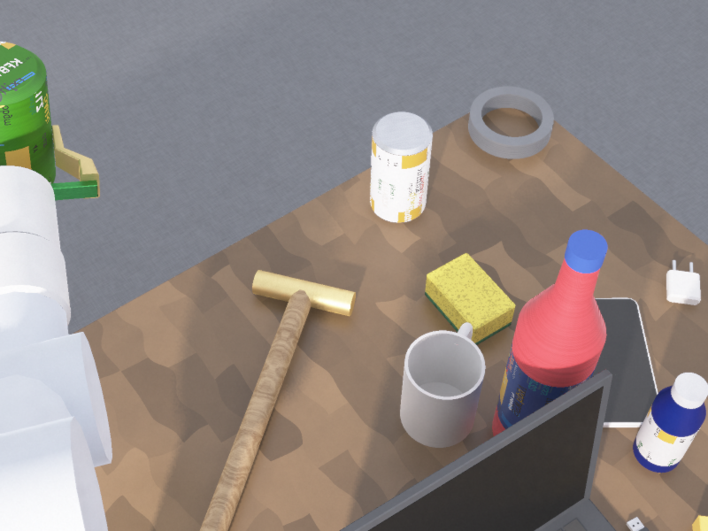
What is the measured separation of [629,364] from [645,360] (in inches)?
0.71

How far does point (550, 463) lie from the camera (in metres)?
0.855

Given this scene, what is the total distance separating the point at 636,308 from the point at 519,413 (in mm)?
245

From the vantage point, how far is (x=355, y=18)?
242.8 cm

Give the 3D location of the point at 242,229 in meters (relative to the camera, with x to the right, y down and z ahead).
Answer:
(-0.224, -0.072, 2.028)

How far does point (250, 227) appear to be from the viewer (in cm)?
203.2

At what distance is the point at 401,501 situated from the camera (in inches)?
29.56

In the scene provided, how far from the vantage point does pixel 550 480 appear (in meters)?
0.876

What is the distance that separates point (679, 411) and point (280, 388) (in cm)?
38.7

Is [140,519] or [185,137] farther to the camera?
[185,137]

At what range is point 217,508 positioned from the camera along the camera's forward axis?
0.932 metres

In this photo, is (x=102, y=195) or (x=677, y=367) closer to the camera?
(x=677, y=367)

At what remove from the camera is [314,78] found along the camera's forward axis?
229.9 centimetres

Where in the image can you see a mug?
[442,376]

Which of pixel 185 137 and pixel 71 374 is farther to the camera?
pixel 185 137

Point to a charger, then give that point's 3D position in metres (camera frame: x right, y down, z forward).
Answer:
(683, 286), at (0.363, 0.023, 1.104)

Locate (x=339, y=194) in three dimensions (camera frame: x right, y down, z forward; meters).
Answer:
(-0.017, -0.085, 1.199)

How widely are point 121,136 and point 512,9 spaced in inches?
39.21

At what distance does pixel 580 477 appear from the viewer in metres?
0.911
